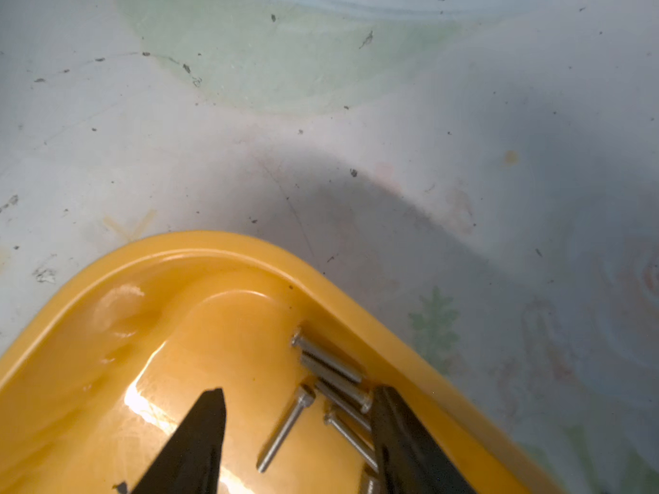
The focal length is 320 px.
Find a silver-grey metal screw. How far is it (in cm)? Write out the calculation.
Location: (299, 341)
Edge pixels: (294, 335), (359, 382)
Size in pixels = sqrt((359 - 294)^2 + (382 - 335)^2) = 80 px
Real size ≈ 3.2 cm
Depth = focal length * real size / size in pixels = 320 * 3.2 / 80 = 12.8 cm
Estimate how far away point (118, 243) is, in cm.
15.0
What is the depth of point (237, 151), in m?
0.154
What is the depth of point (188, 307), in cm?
14.2
